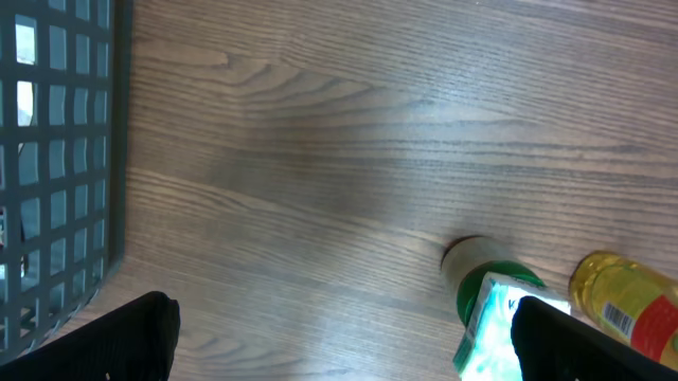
1. camera fixed. does the yellow bottle @ [625, 295] move left or right to get centred horizontally?
left
2. So in this frame, is the gripper off to the right or the left of the grey basket @ [65, 36]?
right
3. On screen, is the yellow bottle @ [625, 295] positioned down or up compared with the grey basket @ [65, 36]?
down
